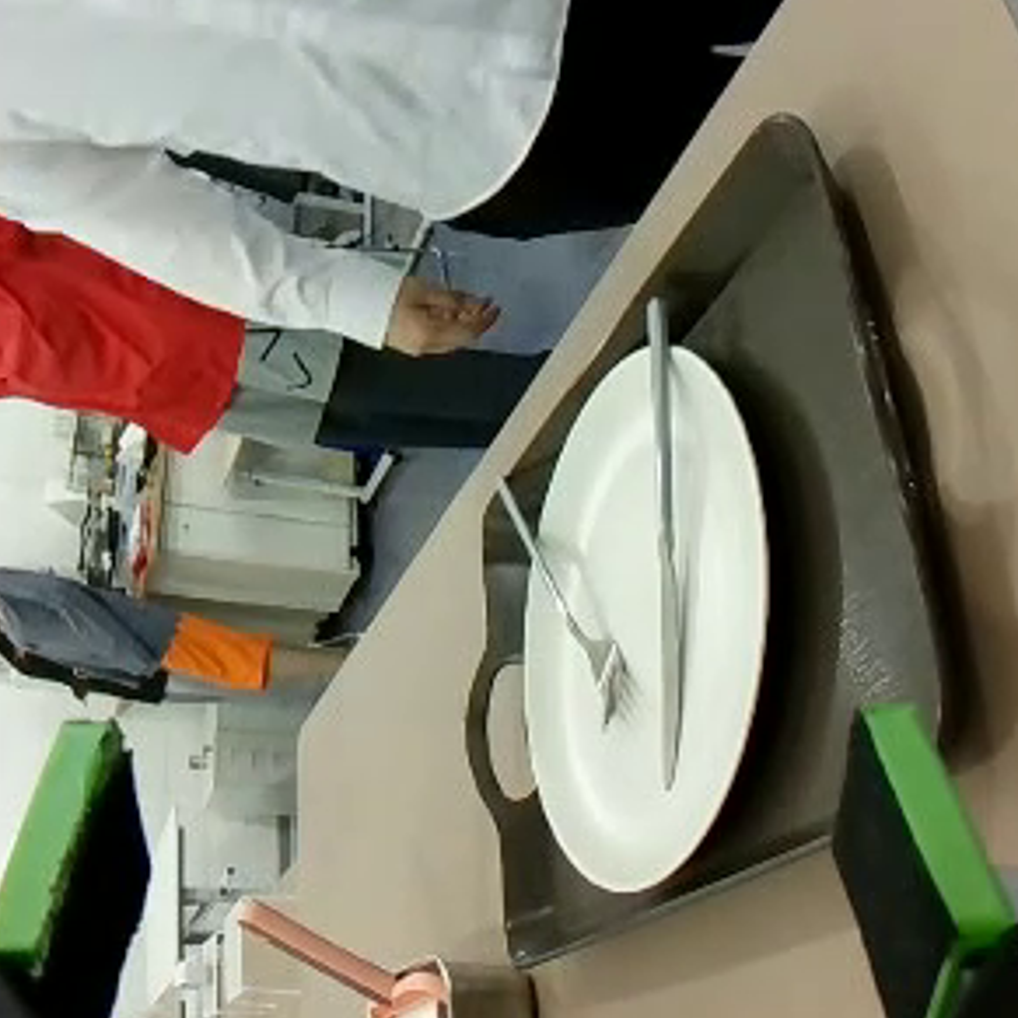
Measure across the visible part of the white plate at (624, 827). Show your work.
Real size ≈ 25.4 cm
Edge pixels: (647, 351), (647, 886)
Size in pixels = 886 − 351 = 535 px
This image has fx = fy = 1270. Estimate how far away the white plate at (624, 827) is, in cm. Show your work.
Depth = focal length × real size ÷ size in pixels = 1270 × 25.4 ÷ 535 = 60.3 cm
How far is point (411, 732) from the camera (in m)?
0.970
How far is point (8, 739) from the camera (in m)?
5.055
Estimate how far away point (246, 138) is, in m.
0.988
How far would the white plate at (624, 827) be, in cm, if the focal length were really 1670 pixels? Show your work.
Depth = focal length × real size ÷ size in pixels = 1670 × 25.4 ÷ 535 = 79.3 cm
